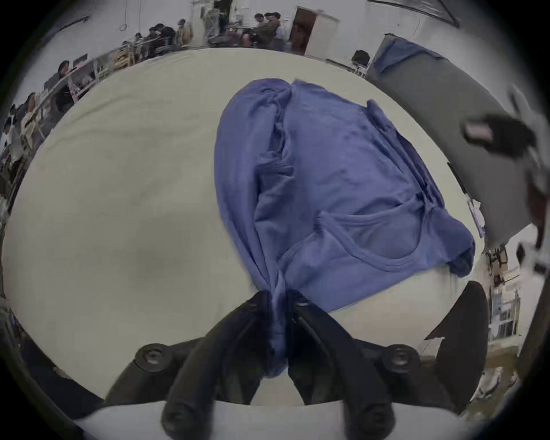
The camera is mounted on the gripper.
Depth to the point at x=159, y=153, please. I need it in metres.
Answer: Along the camera's viewing axis, the point at x=159, y=153 is 0.157 meters out.
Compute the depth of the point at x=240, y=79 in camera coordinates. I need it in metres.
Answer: The distance between the camera and the point at x=240, y=79 comes out to 0.295 meters.
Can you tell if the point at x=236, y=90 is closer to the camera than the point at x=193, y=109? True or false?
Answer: false
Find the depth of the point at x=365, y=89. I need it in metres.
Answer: The point at x=365, y=89 has a depth from the camera of 0.541 meters.
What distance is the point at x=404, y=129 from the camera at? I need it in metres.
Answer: Measured from the camera, the point at x=404, y=129 is 0.405 meters away.
